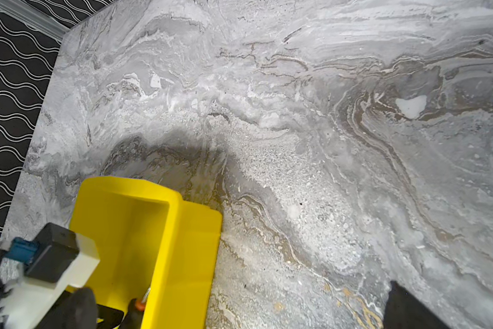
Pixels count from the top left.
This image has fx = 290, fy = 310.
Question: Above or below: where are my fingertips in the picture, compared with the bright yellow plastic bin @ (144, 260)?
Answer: below

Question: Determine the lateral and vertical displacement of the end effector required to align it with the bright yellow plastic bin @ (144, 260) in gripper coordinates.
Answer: 114 millimetres left, 192 millimetres down

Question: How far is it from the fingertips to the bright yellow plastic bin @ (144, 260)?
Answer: 294 millimetres

